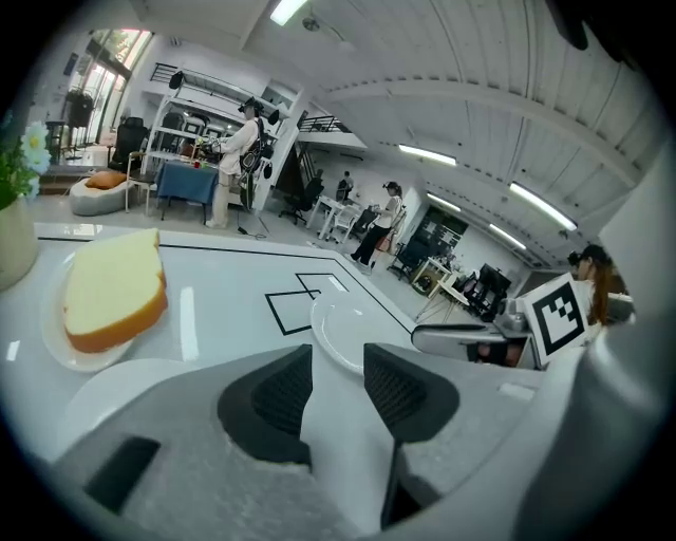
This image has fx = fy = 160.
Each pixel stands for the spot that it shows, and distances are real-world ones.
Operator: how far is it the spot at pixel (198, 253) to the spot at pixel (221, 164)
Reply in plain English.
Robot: Around 1.81 m, point to point.
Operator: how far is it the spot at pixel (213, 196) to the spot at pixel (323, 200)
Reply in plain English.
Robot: Around 2.05 m, point to point.
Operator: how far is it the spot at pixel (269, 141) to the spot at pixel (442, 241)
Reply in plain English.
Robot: Around 5.92 m, point to point.
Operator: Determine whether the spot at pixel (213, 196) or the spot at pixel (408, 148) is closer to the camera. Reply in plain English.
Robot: The spot at pixel (213, 196) is closer to the camera.
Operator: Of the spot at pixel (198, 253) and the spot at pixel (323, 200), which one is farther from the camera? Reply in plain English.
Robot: I'd go with the spot at pixel (323, 200).
